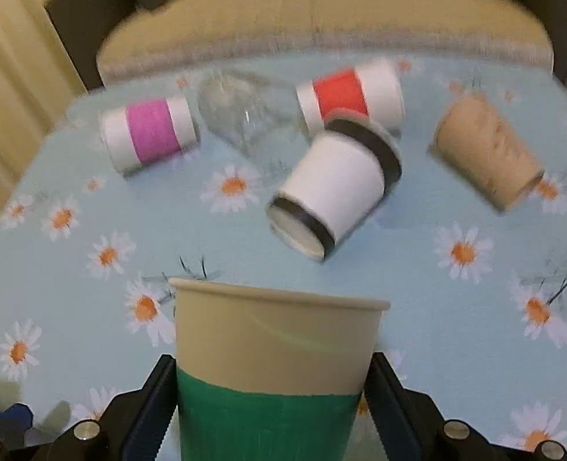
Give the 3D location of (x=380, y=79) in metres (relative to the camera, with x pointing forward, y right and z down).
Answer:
(0.290, 0.086, -0.137)

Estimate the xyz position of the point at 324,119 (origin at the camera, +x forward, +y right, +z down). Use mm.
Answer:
(309, 37, -100)

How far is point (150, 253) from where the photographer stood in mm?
295

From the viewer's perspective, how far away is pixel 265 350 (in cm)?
8.2

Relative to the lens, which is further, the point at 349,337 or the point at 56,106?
the point at 56,106

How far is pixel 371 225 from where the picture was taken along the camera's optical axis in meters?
0.278

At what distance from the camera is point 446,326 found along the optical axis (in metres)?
0.220

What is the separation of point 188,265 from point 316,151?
0.135 meters

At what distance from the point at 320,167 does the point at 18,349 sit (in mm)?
315

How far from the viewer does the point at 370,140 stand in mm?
240

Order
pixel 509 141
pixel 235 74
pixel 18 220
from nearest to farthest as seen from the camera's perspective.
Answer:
pixel 509 141 → pixel 235 74 → pixel 18 220

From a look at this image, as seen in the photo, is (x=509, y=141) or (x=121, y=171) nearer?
(x=509, y=141)

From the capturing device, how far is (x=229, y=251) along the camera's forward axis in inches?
11.15

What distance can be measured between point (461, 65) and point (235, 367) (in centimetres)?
49.7

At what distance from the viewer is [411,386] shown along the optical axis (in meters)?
0.200

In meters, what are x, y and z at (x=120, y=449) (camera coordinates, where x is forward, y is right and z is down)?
(0.063, -0.037, 0.049)

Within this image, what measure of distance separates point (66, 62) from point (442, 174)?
1191mm

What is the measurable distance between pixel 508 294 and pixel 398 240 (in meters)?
0.097

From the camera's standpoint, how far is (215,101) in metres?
0.324

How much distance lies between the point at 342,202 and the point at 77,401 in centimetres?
25.2

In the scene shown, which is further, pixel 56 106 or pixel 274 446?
pixel 56 106

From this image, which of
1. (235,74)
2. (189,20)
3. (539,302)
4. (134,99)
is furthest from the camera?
(189,20)

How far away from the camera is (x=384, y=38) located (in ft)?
2.208
